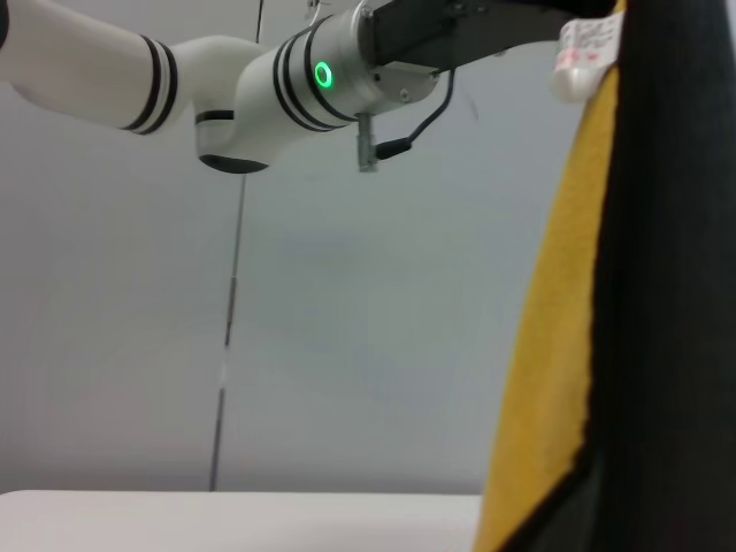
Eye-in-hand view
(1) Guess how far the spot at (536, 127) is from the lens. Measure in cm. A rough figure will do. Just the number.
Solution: 74
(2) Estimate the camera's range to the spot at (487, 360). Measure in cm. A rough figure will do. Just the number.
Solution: 75
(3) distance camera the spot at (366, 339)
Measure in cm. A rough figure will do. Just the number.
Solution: 70
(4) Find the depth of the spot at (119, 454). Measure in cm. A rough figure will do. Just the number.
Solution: 64
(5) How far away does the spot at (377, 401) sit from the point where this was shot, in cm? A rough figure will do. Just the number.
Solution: 71
